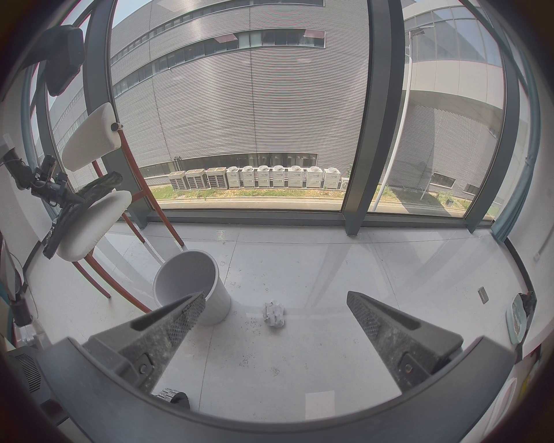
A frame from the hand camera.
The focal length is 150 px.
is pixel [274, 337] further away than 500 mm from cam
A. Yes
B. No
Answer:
B
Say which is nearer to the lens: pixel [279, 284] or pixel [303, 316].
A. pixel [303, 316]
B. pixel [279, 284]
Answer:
A
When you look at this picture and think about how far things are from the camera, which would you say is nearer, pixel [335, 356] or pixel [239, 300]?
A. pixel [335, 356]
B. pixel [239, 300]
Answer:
A
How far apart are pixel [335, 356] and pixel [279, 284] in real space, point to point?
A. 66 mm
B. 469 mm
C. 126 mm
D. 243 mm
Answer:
D
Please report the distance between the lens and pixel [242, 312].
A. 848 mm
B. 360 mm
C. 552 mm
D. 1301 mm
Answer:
B
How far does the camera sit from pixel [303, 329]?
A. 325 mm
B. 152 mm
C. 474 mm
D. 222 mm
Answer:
A
